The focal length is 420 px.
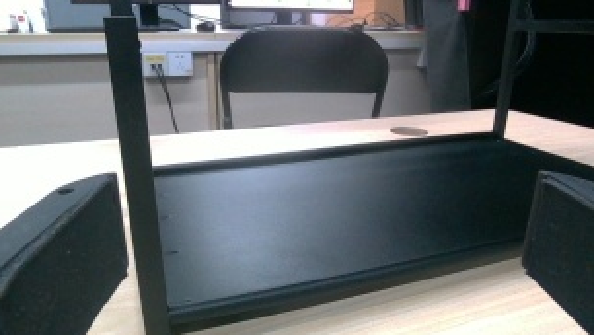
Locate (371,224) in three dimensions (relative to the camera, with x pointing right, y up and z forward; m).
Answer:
(0.060, -0.047, 0.351)

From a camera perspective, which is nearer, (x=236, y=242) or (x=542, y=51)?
(x=236, y=242)

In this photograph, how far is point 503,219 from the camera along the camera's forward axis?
366 millimetres

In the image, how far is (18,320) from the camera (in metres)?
0.06

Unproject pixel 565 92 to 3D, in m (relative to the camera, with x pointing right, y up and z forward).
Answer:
(0.865, 0.242, 1.383)

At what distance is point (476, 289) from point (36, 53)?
1.48 meters

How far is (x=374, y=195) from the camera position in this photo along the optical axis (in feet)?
1.36

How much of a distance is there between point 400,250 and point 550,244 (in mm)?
229

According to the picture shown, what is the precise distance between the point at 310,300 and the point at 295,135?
1.452 feet

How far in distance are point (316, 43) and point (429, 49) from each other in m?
0.71

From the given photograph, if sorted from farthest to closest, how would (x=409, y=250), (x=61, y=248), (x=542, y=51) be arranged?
(x=542, y=51), (x=409, y=250), (x=61, y=248)

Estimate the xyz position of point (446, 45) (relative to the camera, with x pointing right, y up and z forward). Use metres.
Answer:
(0.557, 0.454, 1.587)

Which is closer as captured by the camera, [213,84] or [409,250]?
[409,250]

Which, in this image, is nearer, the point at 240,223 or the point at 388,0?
the point at 240,223

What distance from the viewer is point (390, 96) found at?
187.6cm

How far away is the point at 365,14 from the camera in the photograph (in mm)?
2124

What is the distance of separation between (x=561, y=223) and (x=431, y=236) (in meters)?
0.26

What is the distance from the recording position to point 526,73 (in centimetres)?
149.9

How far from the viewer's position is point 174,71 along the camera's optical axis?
1503 mm

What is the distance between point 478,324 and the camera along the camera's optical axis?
249 mm

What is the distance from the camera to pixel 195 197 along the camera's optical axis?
1.326 feet

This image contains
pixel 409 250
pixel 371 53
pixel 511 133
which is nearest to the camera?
pixel 409 250

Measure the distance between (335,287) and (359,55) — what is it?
972 mm
